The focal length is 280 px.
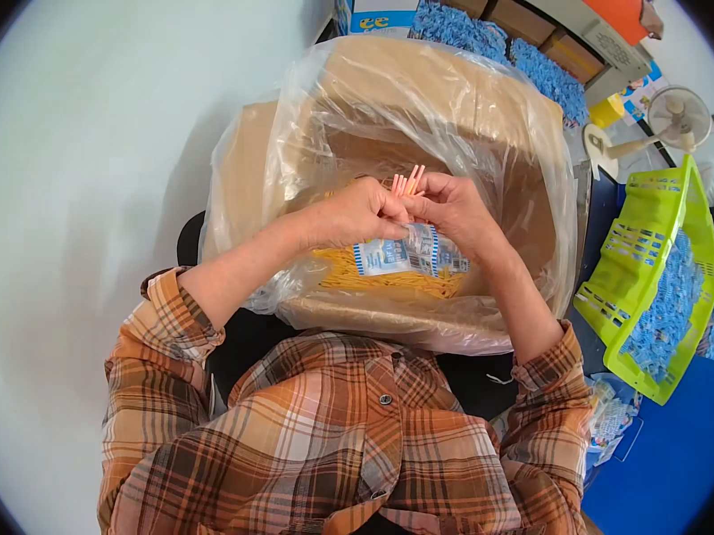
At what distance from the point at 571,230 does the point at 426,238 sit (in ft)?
0.72

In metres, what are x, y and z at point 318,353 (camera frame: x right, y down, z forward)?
(-0.047, 0.106, 0.325)

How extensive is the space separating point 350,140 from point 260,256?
237 mm

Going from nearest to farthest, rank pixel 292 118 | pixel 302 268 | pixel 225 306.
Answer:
pixel 225 306
pixel 292 118
pixel 302 268

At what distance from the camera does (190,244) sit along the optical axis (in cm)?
36.6

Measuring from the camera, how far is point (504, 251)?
9.95 inches

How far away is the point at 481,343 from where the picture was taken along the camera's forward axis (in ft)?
1.05

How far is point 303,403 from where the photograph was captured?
0.21 metres

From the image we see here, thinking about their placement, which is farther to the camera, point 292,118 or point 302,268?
point 302,268

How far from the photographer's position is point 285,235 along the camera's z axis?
245mm

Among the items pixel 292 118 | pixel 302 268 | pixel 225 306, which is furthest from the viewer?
pixel 302 268

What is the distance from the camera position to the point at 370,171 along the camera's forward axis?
479 mm

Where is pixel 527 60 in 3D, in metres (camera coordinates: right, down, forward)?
(0.758, -0.919, 0.773)

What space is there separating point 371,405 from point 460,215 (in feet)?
0.68

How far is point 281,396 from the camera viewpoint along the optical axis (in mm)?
203

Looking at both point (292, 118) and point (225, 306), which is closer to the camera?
point (225, 306)

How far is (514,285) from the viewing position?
0.826ft

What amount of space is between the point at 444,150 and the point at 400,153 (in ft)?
0.46

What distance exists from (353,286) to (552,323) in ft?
1.17

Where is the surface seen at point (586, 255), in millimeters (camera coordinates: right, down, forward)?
(410, -23, 364)

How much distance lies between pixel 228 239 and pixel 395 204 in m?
0.20

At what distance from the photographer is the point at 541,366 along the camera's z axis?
9.13 inches
